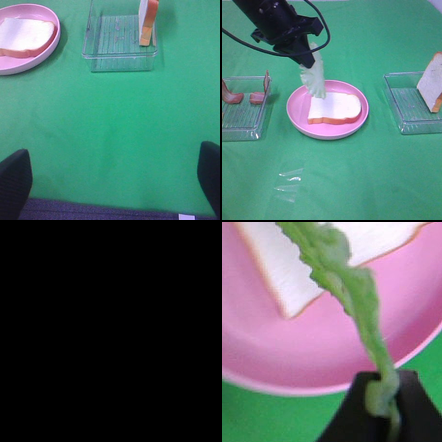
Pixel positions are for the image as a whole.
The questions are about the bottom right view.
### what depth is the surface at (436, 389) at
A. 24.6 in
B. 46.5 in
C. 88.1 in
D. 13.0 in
D. 13.0 in

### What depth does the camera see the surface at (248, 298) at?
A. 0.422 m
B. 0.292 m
B. 0.292 m

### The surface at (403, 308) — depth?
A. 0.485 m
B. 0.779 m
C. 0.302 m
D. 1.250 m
C. 0.302 m

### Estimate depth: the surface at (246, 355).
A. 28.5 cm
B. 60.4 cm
A. 28.5 cm

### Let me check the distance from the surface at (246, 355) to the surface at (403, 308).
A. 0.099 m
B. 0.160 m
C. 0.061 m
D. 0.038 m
A. 0.099 m

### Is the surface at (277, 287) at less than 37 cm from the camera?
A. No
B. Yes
B. Yes

